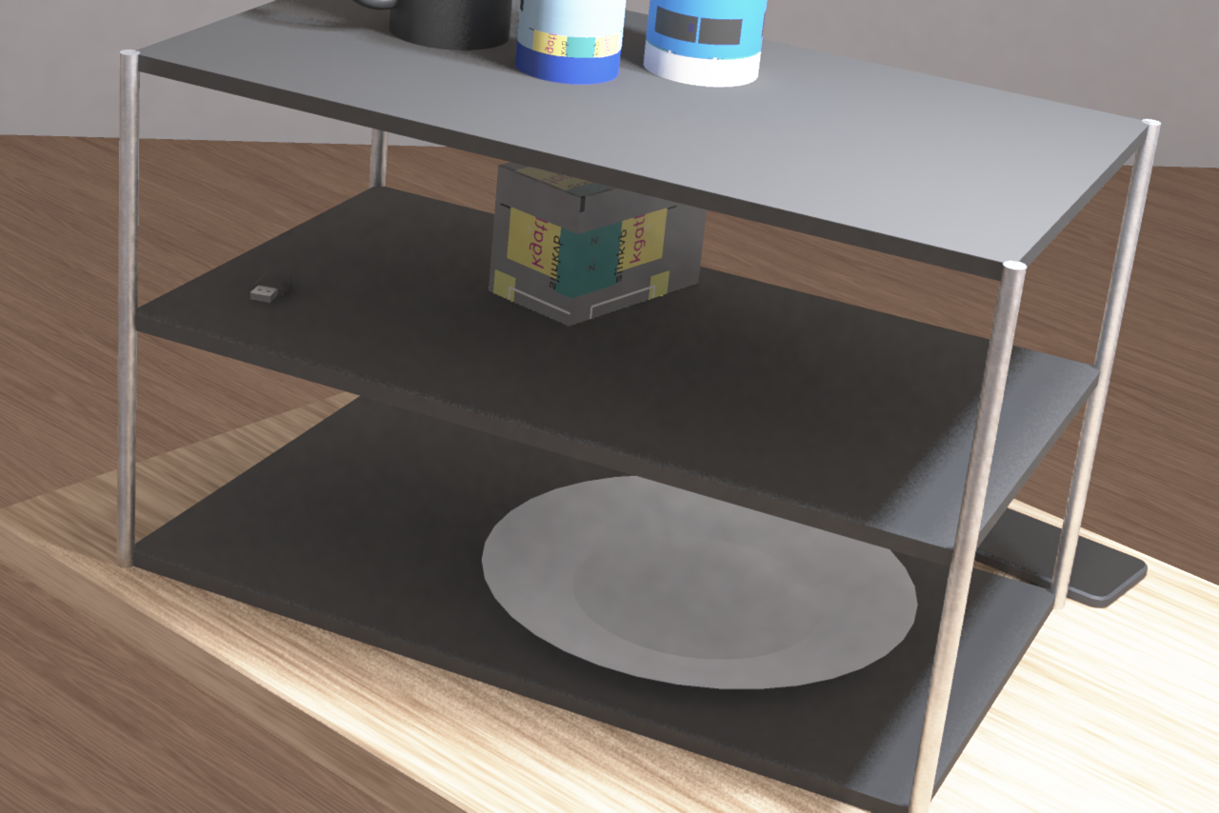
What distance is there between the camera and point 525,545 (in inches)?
54.81

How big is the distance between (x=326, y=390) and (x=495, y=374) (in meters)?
2.593

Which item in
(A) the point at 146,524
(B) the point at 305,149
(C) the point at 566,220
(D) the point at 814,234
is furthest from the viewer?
(B) the point at 305,149

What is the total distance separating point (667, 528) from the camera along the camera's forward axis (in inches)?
56.91

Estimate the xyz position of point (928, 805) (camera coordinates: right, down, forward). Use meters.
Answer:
(0.163, 0.204, 1.192)

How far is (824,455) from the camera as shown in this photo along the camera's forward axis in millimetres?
1222

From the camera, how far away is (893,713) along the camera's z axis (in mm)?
1283

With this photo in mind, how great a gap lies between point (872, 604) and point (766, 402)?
0.163 meters

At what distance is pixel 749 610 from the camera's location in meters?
1.365

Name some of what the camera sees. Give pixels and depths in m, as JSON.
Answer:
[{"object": "plate", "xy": [694, 586], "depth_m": 1.385}]

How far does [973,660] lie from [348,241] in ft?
1.497

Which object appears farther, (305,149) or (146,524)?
(305,149)

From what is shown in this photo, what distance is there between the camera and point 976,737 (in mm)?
1286

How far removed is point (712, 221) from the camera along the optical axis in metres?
4.762

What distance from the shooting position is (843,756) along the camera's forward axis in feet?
4.064

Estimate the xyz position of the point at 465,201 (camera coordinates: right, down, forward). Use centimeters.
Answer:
(-29.2, -41.6, 473.2)

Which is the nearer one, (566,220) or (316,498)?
(566,220)

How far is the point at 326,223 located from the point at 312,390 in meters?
2.391
